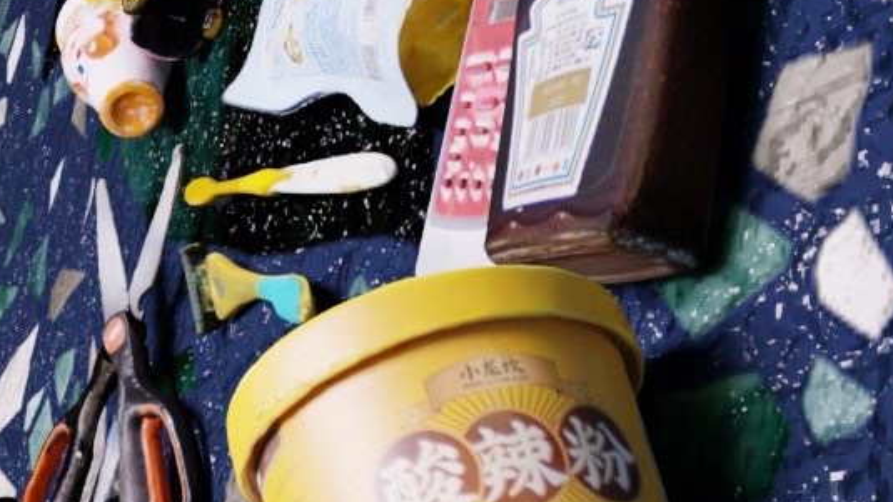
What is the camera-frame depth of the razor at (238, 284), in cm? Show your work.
Edge pixels: (187, 289), (312, 289)
Actual span parallel to the image plane ≈ 5.4 cm
Span in pixels = 312 - 187 = 125 px
Focal length ≈ 1530 px
Depth = focal length × actual span / span in pixels = 1530 × 5.4 / 125 = 66.1 cm
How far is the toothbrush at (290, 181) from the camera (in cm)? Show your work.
Edge pixels: (184, 197), (398, 166)
Actual span parallel to the image plane ≈ 9.7 cm
Span in pixels = √((398 - 184)² + (197 - 166)²) = 216 px
Depth = focal length × actual span / span in pixels = 1530 × 9.7 / 216 = 68.7 cm
